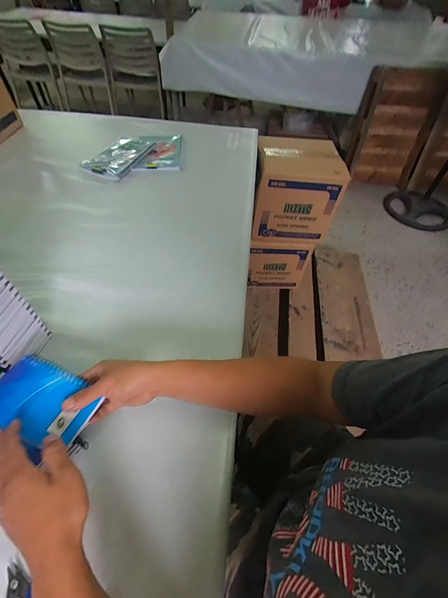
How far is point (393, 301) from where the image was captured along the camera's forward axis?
1577 millimetres

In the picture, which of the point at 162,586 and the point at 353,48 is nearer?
the point at 162,586

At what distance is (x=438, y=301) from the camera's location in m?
1.548

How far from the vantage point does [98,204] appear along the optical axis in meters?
0.746

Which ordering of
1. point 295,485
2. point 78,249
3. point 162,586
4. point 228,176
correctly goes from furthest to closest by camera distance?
point 228,176
point 78,249
point 295,485
point 162,586

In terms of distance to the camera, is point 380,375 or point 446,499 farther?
point 380,375

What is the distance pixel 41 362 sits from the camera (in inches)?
14.85

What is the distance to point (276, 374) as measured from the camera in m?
0.356

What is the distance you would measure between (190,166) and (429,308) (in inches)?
58.23

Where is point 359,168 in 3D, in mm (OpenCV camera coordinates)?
(1084, -1041, 2231)

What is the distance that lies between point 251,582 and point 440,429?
37.5 cm

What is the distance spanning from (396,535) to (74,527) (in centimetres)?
26.8

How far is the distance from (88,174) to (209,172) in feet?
1.185

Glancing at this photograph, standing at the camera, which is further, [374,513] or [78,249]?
[78,249]

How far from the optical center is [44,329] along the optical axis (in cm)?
49.2

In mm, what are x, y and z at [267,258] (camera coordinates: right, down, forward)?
(193, -179, 1232)

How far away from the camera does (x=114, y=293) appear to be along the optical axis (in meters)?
0.552

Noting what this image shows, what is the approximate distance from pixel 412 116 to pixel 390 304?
1501 millimetres

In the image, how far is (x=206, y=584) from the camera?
32.1 centimetres

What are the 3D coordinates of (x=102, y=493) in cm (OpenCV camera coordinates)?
(-15.1, 24.2, 34.7)

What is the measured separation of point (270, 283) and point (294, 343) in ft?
1.021

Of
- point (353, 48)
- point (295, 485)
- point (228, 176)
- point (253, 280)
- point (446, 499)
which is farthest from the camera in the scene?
point (353, 48)

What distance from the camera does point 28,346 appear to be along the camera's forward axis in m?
0.458
